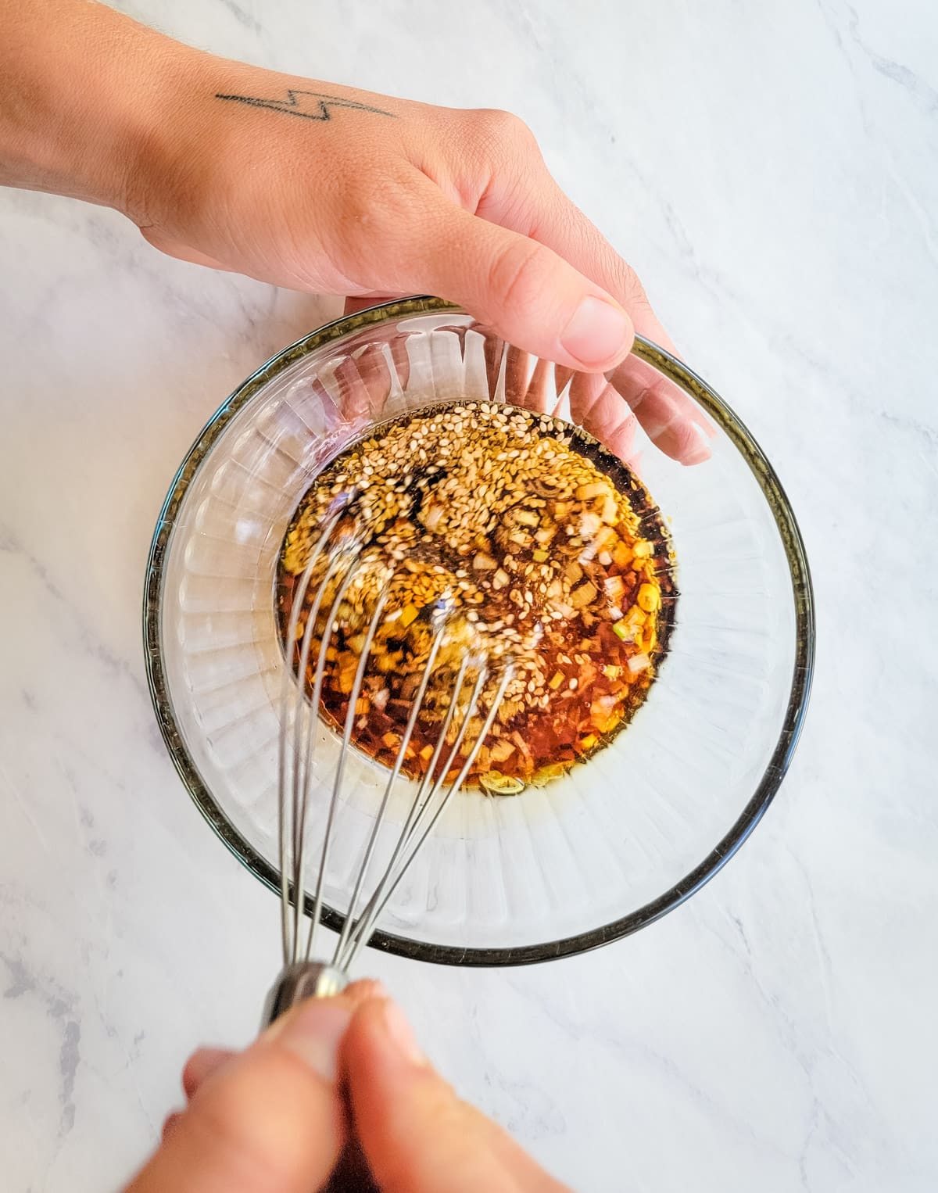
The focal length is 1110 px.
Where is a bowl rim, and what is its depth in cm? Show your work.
Pixel: (525, 950)
Edges: (153, 553), (793, 750)
Apparent size = √((793 − 153)² + (750 − 553)²) = 670 px
Real size ≈ 17.0 cm
Depth = focal length × real size ÷ apparent size = 1110 × 17.0 ÷ 670 = 28.2 cm
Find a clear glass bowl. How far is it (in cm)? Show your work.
Pixel: (564, 823)
Edges: (178, 480), (760, 809)
Apparent size = √((760 − 178)² + (809 − 480)²) = 669 px
Real size ≈ 18.2 cm
Depth = focal length × real size ÷ apparent size = 1110 × 18.2 ÷ 669 = 30.2 cm
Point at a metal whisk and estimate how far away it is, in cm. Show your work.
Pixel: (301, 759)
Edges: (326, 995), (351, 494)
Apparent size = √((351 − 326)² + (995 − 494)²) = 502 px
Real size ≈ 13.0 cm
Depth = focal length × real size ÷ apparent size = 1110 × 13.0 ÷ 502 = 28.7 cm
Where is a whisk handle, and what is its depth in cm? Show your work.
Pixel: (302, 987)
Edges: (264, 1006), (341, 970)
Apparent size = √((341 − 264)² + (1006 − 970)²) = 85 px
Real size ≈ 1.6 cm
Depth = focal length × real size ÷ apparent size = 1110 × 1.6 ÷ 85 = 20.9 cm
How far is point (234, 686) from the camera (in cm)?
30.5
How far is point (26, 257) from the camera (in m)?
0.331
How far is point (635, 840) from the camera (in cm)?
30.4
